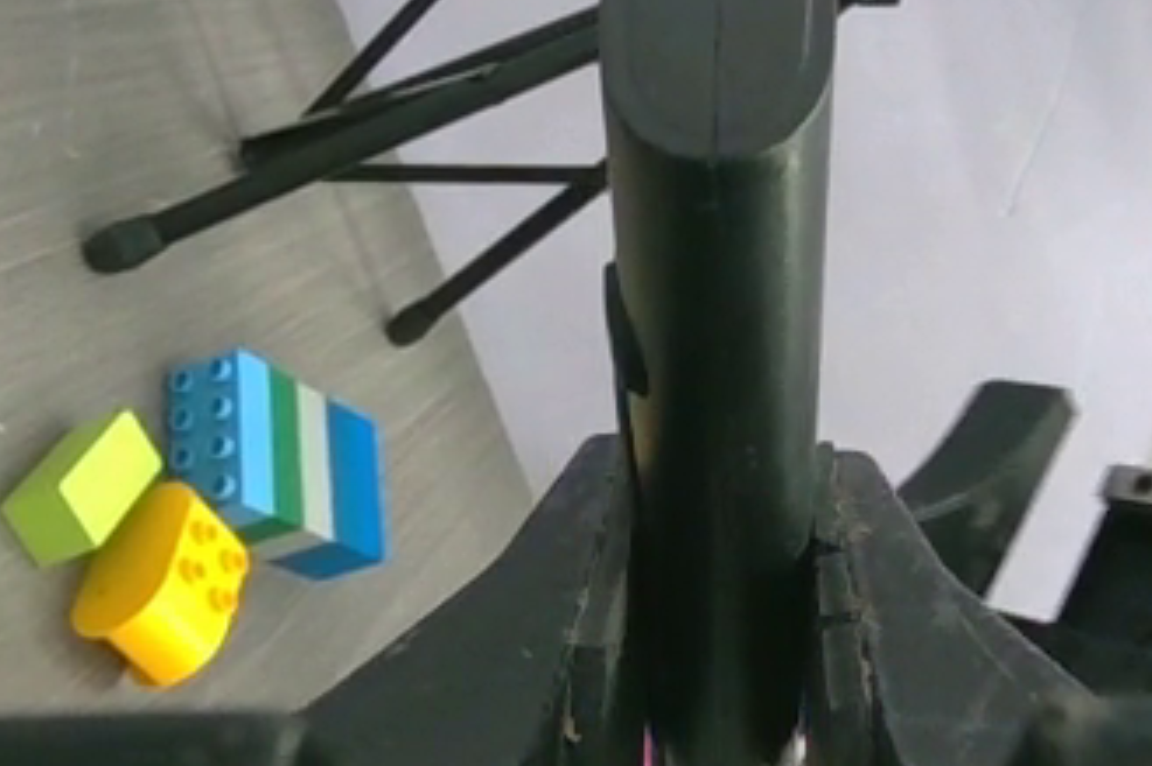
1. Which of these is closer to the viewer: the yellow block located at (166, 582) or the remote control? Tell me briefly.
That would be the remote control.
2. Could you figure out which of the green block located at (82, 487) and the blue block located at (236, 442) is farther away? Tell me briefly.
The blue block is farther.
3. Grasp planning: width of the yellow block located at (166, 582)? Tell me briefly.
It's about 4.8 centimetres across.
